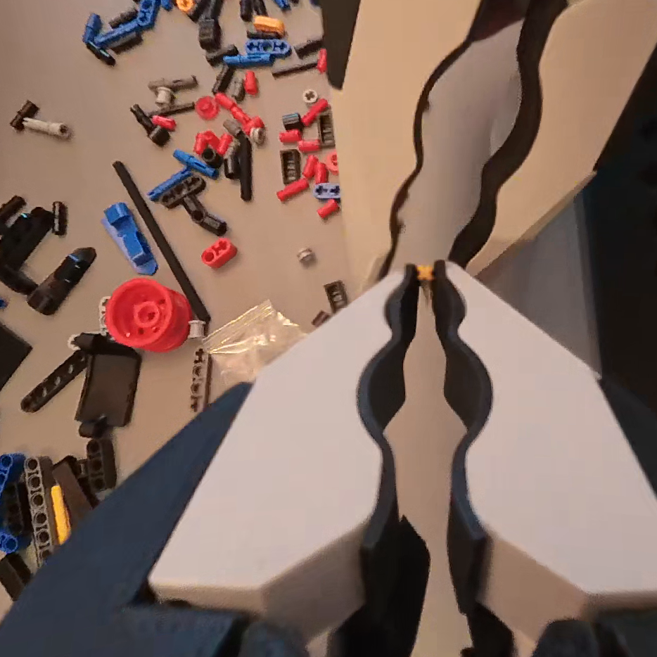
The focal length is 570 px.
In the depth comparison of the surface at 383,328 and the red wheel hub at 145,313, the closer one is the surface at 383,328.
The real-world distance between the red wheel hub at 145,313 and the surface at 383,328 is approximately 191 mm.
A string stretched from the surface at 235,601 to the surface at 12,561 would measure 255 mm.
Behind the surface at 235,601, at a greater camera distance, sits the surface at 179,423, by 208 mm.
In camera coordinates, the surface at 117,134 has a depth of 310 mm.
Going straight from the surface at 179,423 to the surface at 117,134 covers 150 mm.
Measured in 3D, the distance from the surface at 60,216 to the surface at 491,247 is 232 mm.
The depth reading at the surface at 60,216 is 304 mm.
